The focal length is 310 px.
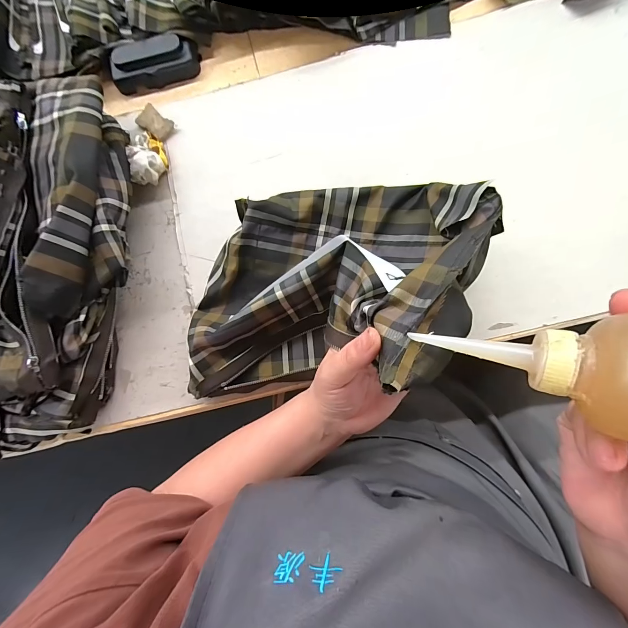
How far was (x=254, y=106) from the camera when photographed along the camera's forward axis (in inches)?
14.67

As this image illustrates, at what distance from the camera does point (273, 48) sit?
38.3cm

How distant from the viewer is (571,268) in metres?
0.33

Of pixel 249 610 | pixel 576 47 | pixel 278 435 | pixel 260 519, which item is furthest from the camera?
pixel 576 47

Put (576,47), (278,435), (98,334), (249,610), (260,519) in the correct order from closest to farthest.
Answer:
(249,610) → (260,519) → (278,435) → (98,334) → (576,47)

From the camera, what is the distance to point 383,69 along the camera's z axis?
0.35 m

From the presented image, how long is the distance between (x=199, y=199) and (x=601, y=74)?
1.545ft

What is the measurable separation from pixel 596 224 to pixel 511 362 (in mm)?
284

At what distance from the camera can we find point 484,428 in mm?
427

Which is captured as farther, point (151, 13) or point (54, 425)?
point (151, 13)

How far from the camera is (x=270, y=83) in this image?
14.76 inches

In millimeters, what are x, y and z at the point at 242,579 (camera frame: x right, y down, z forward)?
(-40, 148, 171)

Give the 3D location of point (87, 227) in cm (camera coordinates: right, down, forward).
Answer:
(-21.5, -8.2, 29.0)

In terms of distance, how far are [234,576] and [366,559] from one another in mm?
75

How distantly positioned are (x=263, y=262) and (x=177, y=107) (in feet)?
0.79

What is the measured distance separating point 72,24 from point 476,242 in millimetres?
516

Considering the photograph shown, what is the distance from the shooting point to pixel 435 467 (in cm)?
30.3

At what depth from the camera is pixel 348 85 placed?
13.92 inches

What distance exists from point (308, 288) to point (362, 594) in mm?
211

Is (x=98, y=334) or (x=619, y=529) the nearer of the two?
(x=619, y=529)

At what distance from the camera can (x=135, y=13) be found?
0.36m

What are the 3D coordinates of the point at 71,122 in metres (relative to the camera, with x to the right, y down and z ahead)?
(-0.238, -0.188, 0.300)

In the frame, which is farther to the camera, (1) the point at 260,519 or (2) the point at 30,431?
(2) the point at 30,431
